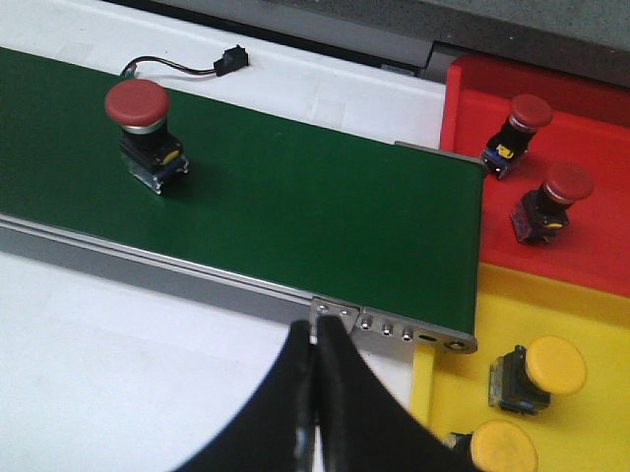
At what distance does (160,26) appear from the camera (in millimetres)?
553

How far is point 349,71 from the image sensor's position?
542 millimetres

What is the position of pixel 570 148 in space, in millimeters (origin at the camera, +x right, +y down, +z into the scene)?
(270, -79, 511)

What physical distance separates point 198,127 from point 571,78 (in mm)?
383

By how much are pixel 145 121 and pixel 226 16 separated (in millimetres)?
311

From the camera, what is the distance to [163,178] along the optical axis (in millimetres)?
343

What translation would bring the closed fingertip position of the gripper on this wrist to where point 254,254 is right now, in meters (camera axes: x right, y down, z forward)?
(-0.043, -0.012, 0.220)

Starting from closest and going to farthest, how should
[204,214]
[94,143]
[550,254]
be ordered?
[204,214], [94,143], [550,254]

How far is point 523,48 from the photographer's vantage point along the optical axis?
484 millimetres

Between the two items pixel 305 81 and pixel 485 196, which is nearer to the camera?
pixel 485 196

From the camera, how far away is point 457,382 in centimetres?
37.1

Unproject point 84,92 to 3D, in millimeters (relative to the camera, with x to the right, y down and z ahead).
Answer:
(-185, -107, 397)

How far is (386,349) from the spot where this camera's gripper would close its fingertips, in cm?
28.0

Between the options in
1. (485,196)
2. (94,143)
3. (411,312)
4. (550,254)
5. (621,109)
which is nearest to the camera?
(411,312)

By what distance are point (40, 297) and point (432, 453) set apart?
15.23 inches

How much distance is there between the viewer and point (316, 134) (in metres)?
0.398

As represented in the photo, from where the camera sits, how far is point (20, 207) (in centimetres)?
33.7

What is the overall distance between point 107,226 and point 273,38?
328 mm

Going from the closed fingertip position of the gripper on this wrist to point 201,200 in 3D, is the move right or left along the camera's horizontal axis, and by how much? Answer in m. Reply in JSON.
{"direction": "left", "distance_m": 0.084}

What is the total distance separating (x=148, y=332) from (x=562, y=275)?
12.95 inches

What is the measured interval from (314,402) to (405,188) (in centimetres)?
30.7

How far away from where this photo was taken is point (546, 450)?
351 mm

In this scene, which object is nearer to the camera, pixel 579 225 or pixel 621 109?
pixel 579 225

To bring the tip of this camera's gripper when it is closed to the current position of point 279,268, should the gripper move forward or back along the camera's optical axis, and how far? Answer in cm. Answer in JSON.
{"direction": "forward", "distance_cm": 21.6}

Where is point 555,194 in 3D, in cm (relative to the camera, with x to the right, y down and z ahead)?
(19.2, -2.4, 38.4)

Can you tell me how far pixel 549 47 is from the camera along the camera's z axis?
1.562ft

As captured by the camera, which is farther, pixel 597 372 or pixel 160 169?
pixel 597 372
